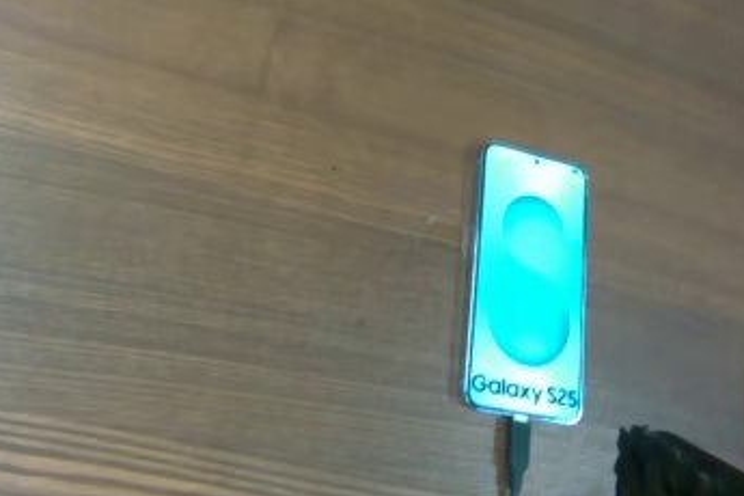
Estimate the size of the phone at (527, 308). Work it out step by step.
Actual size ~ 14.4 cm
Opposite edges: (523, 415), (534, 154)
Size in the image = sqrt((534 - 523)**2 + (415 - 154)**2) = 261 px
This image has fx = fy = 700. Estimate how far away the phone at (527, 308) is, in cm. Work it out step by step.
Distance from the camera = focal length * actual size / size in the image = 700 * 14.4 / 261 = 38.6 cm
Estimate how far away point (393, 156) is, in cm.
37.8
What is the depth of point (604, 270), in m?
0.407
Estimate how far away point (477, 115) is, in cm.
40.4
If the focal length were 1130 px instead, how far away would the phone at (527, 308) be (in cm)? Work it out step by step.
Distance from the camera = focal length * actual size / size in the image = 1130 * 14.4 / 261 = 62.3 cm
